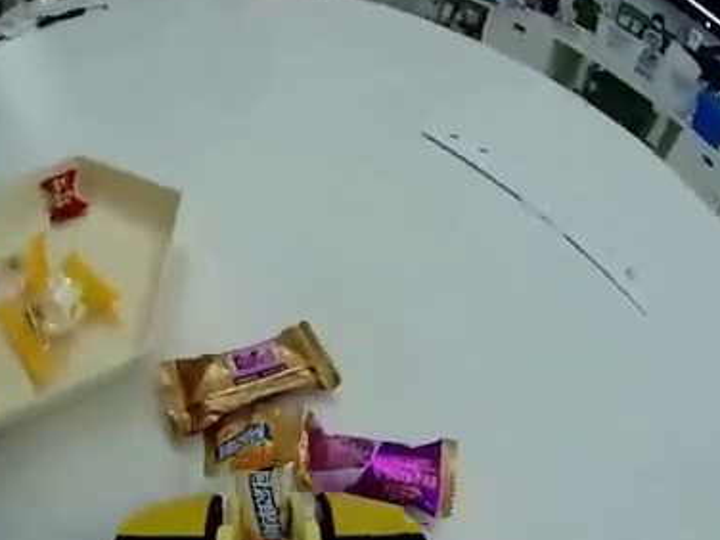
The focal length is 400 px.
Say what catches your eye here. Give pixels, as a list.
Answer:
- wrapped candy [267, 510]

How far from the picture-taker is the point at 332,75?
0.493m

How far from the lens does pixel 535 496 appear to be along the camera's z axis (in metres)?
0.187

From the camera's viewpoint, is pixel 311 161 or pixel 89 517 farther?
pixel 311 161

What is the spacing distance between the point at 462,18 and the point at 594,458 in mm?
3495

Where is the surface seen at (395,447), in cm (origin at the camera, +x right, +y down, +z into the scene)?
(1.9, 8.1, 17.5)

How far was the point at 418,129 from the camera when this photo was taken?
16.72 inches

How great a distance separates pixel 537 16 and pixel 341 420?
2493mm

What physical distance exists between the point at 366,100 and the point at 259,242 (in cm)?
27.4

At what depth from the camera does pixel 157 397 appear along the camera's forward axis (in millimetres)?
179

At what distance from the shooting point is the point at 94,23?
649 millimetres

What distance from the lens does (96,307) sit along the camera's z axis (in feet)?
0.625

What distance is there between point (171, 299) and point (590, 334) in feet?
0.991

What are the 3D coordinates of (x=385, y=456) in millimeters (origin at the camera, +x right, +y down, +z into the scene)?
(14, 84, 170)

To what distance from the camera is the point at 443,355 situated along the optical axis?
23.6cm

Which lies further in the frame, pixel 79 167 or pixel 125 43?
pixel 125 43

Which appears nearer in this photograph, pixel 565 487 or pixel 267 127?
pixel 565 487

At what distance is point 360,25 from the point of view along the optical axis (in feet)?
2.384
